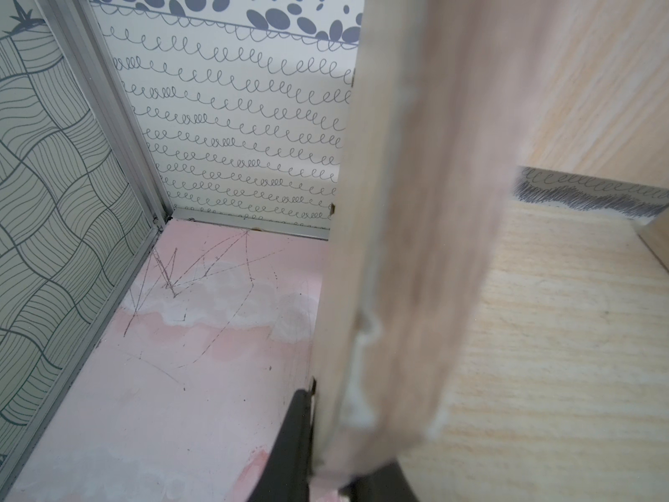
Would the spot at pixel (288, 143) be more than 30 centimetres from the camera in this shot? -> yes
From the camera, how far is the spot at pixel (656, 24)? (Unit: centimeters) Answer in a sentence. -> The estimated depth of the spot at pixel (656, 24) from the camera is 10.8 centimetres.
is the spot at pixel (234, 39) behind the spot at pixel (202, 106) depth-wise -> no
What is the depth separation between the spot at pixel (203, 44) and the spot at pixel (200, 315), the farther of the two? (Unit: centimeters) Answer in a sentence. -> With the spot at pixel (203, 44) set to zero depth, the spot at pixel (200, 315) sits at 6.0 centimetres.
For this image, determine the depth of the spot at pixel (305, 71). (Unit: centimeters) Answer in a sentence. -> In camera coordinates, the spot at pixel (305, 71) has a depth of 32.7 centimetres.
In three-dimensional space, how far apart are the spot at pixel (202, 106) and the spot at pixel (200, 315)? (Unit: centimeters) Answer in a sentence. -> The segment joining the spot at pixel (202, 106) and the spot at pixel (200, 315) has a length of 25.9 centimetres.
